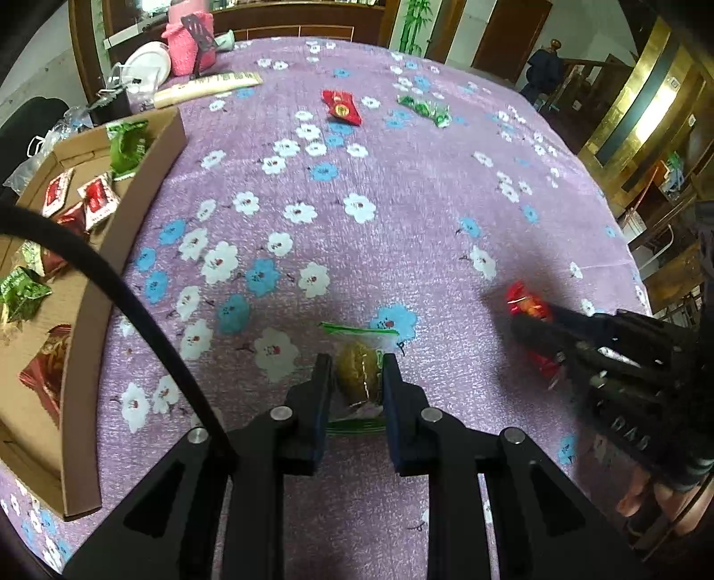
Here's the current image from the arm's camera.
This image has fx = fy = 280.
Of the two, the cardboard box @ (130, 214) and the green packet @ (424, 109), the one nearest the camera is the cardboard box.
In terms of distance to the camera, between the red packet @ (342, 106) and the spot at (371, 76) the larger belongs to the spot at (371, 76).
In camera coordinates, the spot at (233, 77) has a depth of 24 cm.
